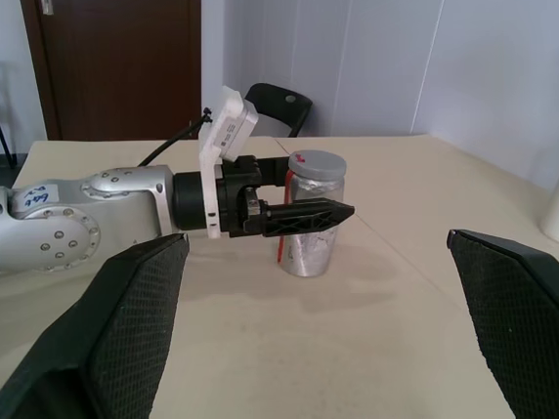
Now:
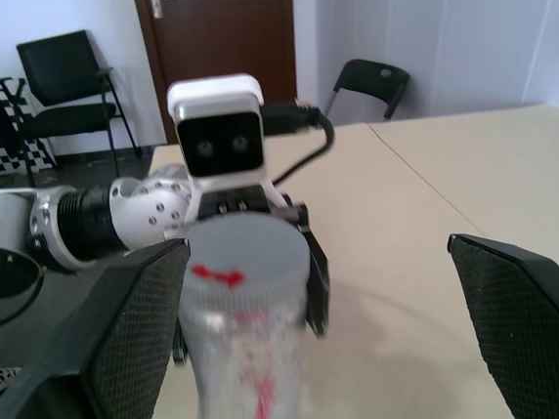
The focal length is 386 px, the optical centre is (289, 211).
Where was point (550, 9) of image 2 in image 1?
[433, 53]
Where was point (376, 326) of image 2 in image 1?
[284, 329]
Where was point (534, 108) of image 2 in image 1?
[421, 137]
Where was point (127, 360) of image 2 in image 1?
on the gripper
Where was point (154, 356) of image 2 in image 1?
on the gripper
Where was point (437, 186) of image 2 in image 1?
hidden
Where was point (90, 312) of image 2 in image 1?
on the gripper
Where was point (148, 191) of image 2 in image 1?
moved
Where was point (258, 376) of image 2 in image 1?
hidden
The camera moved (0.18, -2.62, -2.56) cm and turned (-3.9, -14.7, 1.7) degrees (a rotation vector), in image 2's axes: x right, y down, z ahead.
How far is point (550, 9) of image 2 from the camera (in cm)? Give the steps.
Match in image 1: (433, 53)
Lens distortion: small
Without the rotation = (433, 53) rotated by (3.9, 14.7, -1.7) degrees = (562, -12)
Disparity in y = -12 - 9 = -21 px
Pixels from centre = -12 - 211 = -223 px
Depth = (focal length * move down - pixels from centre * move ahead) / disparity = (386 * (-2.62) - (-223) * (-2.56)) / (-21) = (-1011.32 - 570.88) / (-21) = -1582.2 / (-21) = 75.3 cm
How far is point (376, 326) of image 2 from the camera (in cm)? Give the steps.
Match in image 1: (284, 329)
Lens distortion: small
Without the rotation = (284, 329) rotated by (3.9, 14.7, -1.7) degrees = (387, 302)
Disparity in y = 302 - 326 = -24 px
Pixels from centre = 302 - 211 = 91 px
Depth = (focal length * move down - pixels from centre * move ahead) / disparity = (386 * (-2.62) - 91 * (-2.56)) / (-24) = (-1011.32 - (-232.96)) / (-24) = -778.36 / (-24) = 32.4 cm
